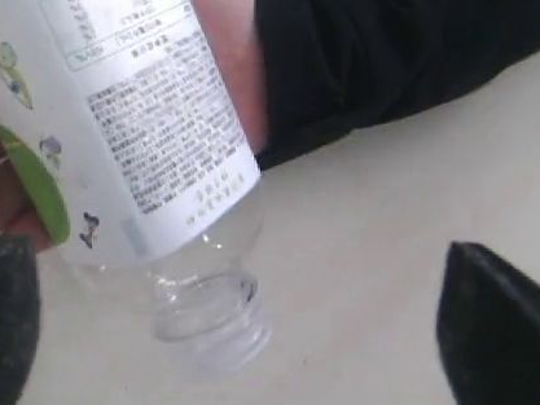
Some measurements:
Seen from the camera, does reaching the bottle at pixel 90,54 from its right put the hand between the palm and the bottle at pixel 90,54?
yes
Which direction, right or left, is a sideways-moving arm going if it passes over the bottle at pixel 90,54 before the palm?
right
